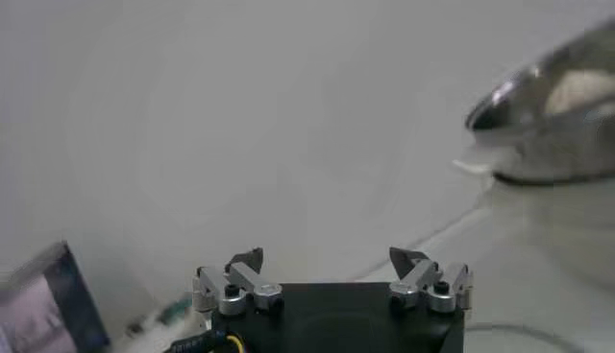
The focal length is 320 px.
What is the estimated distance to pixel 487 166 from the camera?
335mm

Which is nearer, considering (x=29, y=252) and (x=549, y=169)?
(x=549, y=169)

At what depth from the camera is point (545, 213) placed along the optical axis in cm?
34.2

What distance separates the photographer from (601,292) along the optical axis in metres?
0.348

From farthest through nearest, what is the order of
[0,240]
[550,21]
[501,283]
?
[0,240] → [550,21] → [501,283]

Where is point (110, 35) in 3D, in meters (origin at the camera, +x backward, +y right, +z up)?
(-0.656, -0.421, 0.303)

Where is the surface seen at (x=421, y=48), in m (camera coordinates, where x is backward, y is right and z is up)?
(-0.621, 0.219, 0.259)

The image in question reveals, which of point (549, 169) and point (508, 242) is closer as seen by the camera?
point (549, 169)

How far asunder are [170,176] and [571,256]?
70.9 cm

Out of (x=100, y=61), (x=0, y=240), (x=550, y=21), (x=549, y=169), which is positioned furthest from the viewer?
(x=0, y=240)

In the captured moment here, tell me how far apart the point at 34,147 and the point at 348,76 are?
0.717 metres

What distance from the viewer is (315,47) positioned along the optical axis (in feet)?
2.079

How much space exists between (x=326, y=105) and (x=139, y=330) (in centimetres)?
56.9

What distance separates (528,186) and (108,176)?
31.02 inches

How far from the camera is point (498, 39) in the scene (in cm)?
60.8

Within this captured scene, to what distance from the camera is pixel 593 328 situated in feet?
1.056

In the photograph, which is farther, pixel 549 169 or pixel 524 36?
pixel 524 36

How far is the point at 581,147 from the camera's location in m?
0.272

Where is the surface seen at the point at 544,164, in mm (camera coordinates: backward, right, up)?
(-308, 231, 15)

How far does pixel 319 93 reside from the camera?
650 mm

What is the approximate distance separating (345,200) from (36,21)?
75.8 cm

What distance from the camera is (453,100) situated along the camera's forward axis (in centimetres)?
63.5

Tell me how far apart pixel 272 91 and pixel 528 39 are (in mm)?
510
